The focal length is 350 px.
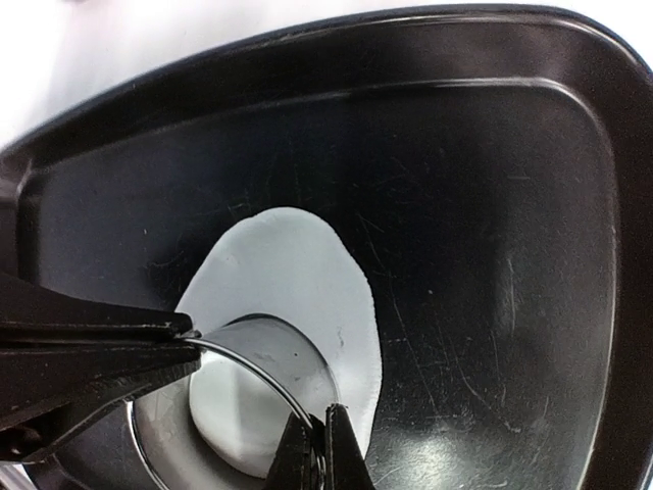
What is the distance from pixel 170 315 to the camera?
0.099 meters

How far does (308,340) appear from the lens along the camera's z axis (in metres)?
0.115

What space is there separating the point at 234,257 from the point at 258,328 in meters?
0.026

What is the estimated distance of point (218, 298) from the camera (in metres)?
0.121

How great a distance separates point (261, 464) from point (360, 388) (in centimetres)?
4.7

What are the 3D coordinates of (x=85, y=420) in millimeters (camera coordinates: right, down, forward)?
(-72, 54, 82)

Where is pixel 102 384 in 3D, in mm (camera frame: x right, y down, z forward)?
(-57, 37, 76)

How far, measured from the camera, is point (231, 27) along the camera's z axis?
0.110 metres

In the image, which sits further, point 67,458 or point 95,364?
point 67,458

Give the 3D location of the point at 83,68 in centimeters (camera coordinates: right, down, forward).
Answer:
(-11.8, -8.8, 13.2)

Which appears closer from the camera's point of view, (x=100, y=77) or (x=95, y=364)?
(x=95, y=364)

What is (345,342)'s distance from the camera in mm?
109

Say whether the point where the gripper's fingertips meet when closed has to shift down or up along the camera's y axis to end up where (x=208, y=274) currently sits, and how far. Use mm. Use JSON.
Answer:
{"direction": "up", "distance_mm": 42}

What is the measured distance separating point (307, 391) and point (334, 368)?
1.2cm

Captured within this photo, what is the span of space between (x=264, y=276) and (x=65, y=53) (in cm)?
16.9

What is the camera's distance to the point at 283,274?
115 mm

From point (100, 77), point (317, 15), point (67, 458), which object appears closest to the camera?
point (317, 15)

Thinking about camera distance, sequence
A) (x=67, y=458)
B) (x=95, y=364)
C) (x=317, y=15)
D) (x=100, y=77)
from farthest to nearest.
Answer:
(x=67, y=458) > (x=100, y=77) > (x=317, y=15) > (x=95, y=364)

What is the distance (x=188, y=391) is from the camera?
0.389ft

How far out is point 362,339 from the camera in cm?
10.7

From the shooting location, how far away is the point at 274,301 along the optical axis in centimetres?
11.6

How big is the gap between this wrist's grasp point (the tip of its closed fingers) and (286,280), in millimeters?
47

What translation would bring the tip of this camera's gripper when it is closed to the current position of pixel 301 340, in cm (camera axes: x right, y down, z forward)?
(-0.5, -1.9, 2.5)

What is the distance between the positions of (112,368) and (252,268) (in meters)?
0.056

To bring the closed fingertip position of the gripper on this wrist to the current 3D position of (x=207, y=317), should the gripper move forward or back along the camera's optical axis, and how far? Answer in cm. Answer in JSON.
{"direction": "forward", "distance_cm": 2.9}

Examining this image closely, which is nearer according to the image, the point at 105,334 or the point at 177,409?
the point at 105,334
